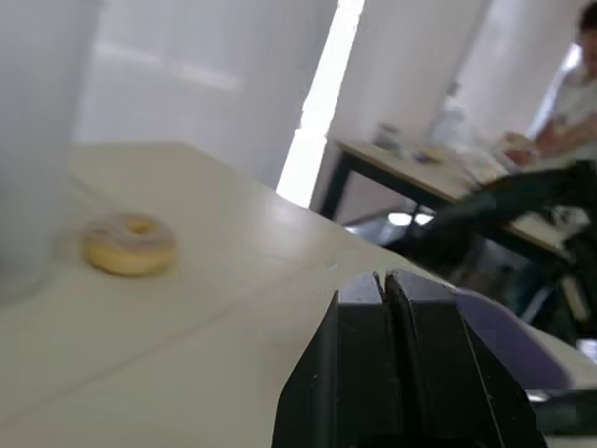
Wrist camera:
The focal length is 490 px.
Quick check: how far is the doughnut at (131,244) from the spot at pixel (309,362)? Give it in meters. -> My estimate is 0.413 meters.
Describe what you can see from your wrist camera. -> A pale tabletop fills much of the view, with a yellowish ring-shaped doughnut on the left and dark gripper fingers at the bottom. A purple object sits behind the fingers on the right. In the blurry background there is another table with items on it, and part of a person at the upper right.
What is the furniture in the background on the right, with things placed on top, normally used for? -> It is a table, normally used for working at or putting things on.
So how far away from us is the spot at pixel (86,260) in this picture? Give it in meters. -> 0.447 meters from the camera.
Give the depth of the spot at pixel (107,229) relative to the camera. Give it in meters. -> Close to 0.455 meters.
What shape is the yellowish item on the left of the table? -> Round, like a ring
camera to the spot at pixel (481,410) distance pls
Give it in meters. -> I'd say 0.058 meters.
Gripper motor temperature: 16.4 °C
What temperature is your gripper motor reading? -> My gripper motor is reading 16.4 °C.
